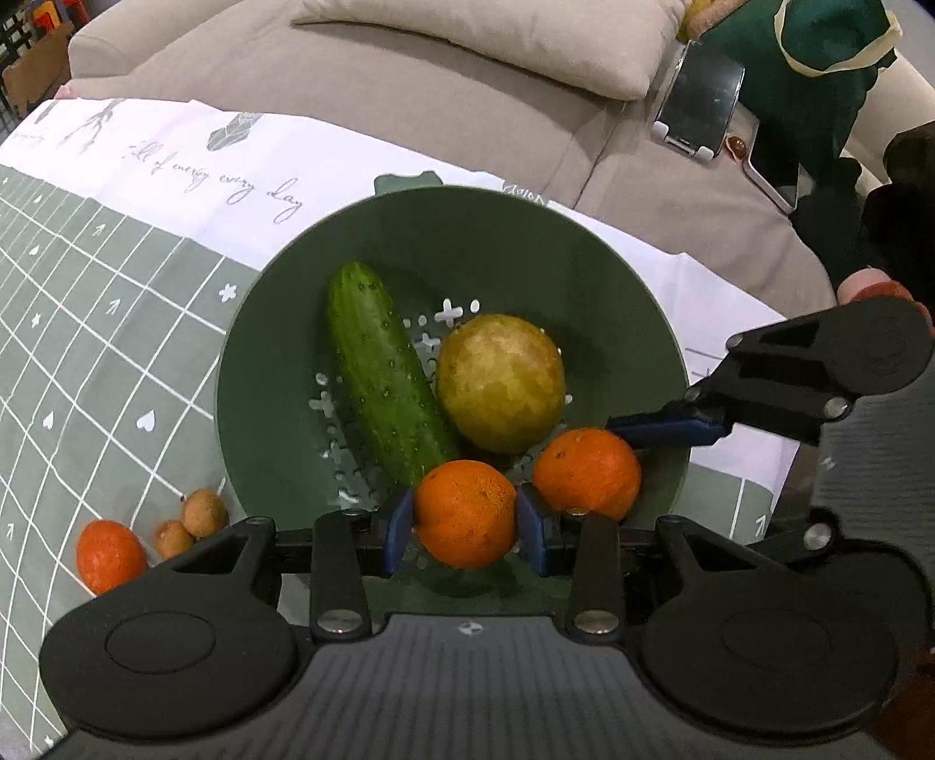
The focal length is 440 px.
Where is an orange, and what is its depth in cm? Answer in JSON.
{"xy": [464, 511], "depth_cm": 14.2}
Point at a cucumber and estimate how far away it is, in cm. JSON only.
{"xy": [381, 373], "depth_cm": 18.4}
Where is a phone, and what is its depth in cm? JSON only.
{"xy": [697, 111], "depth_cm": 32.4}
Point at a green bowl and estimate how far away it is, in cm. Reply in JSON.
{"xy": [525, 235], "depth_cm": 20.4}
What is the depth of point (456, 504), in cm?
14.3
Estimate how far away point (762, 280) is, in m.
0.31
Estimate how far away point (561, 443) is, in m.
0.17
